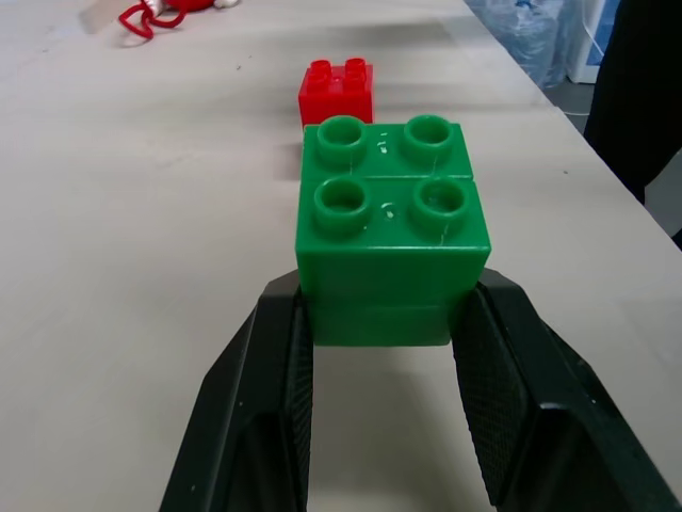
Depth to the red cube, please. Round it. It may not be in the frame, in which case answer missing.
0.18 m
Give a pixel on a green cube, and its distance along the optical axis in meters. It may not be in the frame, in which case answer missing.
388,229, 0.07 m
